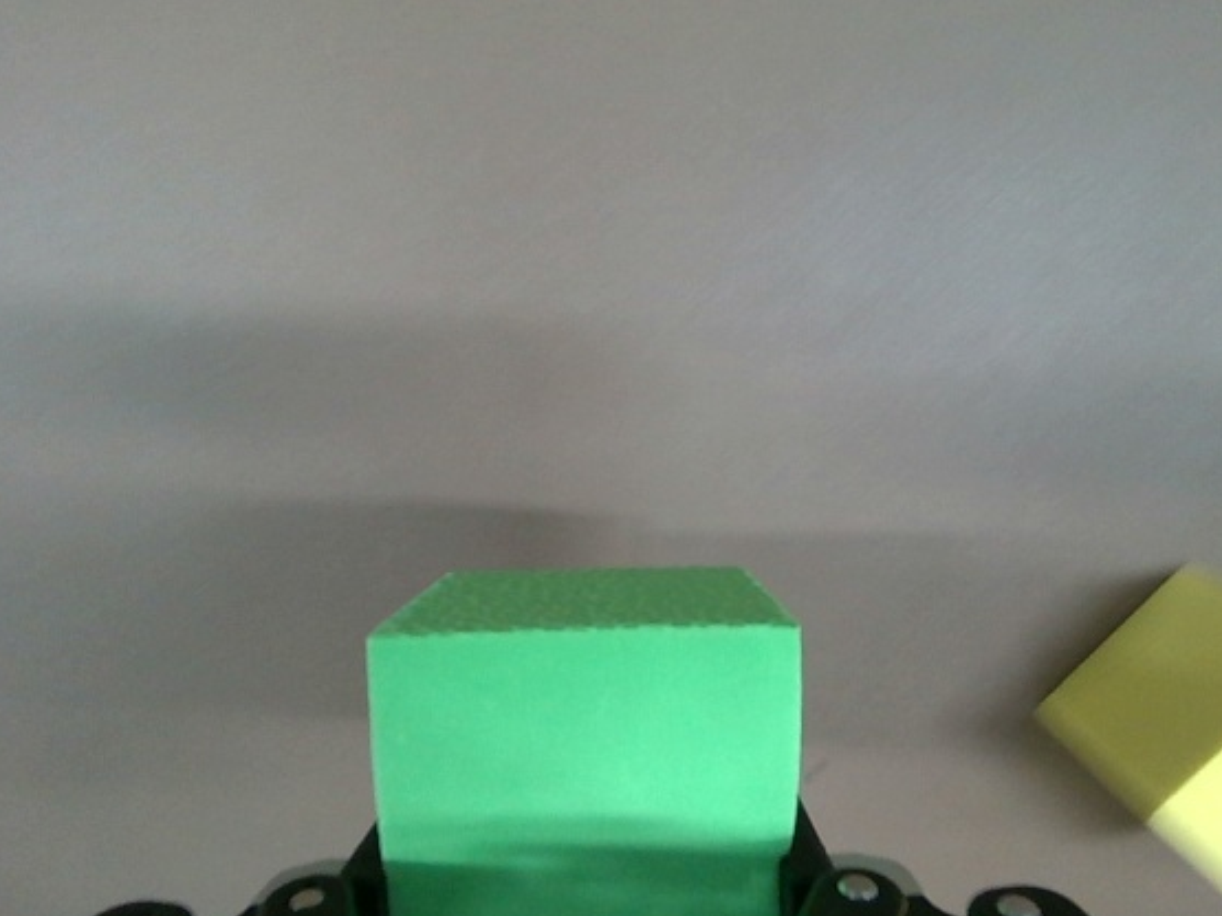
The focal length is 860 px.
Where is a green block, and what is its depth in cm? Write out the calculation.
Pixel: (588, 732)
Opposite edges: (377, 792), (795, 792)
Apparent size = 795 - 377 = 418 px
Physical size ≈ 5.9 cm
Depth = focal length * physical size / apparent size = 860 * 5.9 / 418 = 12.1 cm
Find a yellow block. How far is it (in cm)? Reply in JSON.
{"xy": [1209, 712], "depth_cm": 21.6}
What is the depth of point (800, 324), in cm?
23.5
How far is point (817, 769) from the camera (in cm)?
26.2
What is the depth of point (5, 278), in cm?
22.4
